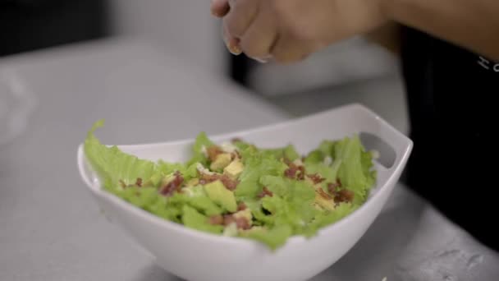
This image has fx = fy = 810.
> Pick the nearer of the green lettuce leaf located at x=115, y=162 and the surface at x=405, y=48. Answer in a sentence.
Comparing the green lettuce leaf located at x=115, y=162 with the surface at x=405, y=48, the nearer to the camera is the green lettuce leaf located at x=115, y=162.
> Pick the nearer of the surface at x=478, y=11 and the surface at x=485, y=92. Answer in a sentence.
Comparing the surface at x=478, y=11 with the surface at x=485, y=92, the nearer to the camera is the surface at x=478, y=11.
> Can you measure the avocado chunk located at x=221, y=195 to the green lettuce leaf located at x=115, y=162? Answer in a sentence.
The estimated distance from the green lettuce leaf located at x=115, y=162 to the avocado chunk located at x=221, y=195 is 0.12 m.
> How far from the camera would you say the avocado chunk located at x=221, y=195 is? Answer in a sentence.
The avocado chunk located at x=221, y=195 appears at a camera distance of 0.74 m.
